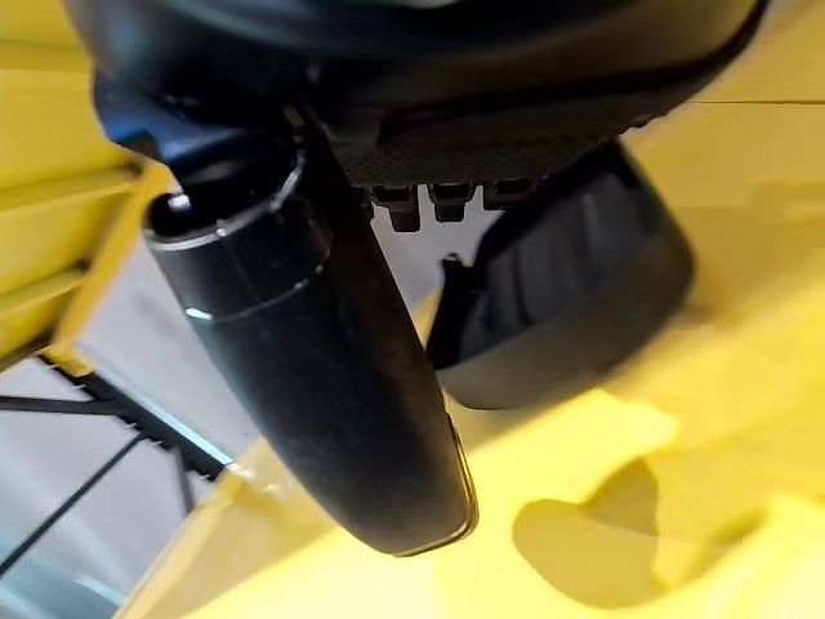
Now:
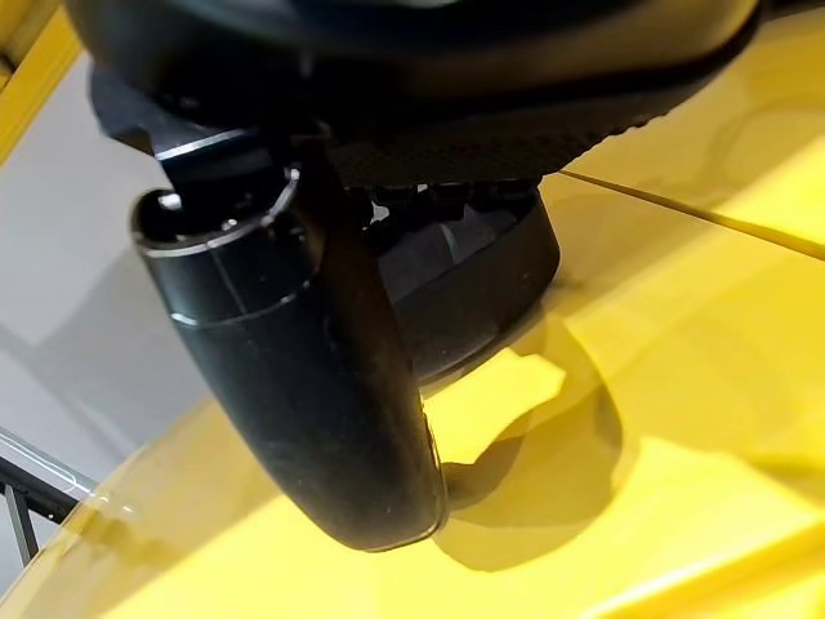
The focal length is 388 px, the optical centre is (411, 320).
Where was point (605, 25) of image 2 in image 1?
on the gripper
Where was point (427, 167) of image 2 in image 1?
on the gripper
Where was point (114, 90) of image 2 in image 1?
on the gripper
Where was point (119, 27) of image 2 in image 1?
on the gripper
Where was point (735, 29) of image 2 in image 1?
on the gripper
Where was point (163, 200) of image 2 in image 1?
on the gripper
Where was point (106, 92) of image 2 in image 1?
on the gripper
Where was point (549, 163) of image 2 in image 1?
on the gripper
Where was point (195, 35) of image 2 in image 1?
on the gripper
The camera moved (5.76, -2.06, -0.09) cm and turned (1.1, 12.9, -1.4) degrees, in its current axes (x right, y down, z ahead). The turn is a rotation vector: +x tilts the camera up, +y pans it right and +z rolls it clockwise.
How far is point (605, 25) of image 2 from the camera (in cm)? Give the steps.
In image 1: it moves with the camera, so can't triangulate
Depth by eye ≈ 4.7 cm
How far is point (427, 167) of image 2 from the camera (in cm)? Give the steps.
In image 1: it moves with the camera, so can't triangulate
Depth by eye ≈ 7.0 cm
